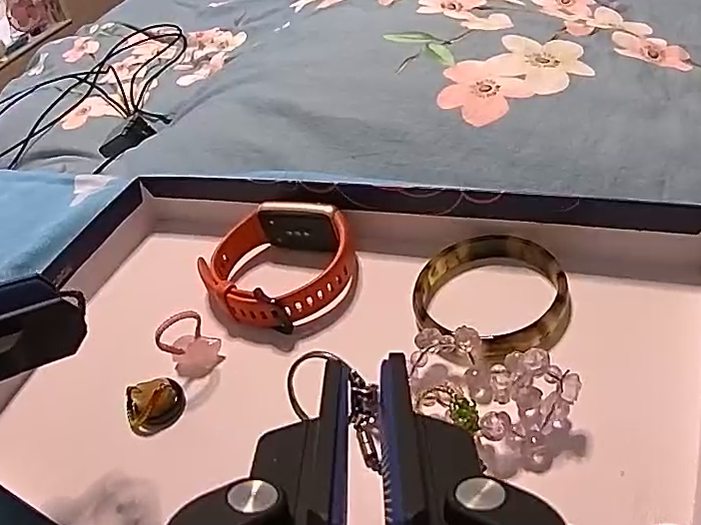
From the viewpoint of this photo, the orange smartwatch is 281 mm away.
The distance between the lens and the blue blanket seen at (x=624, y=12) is 652 mm.
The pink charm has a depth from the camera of 247 mm.
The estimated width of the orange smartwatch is 67 mm.
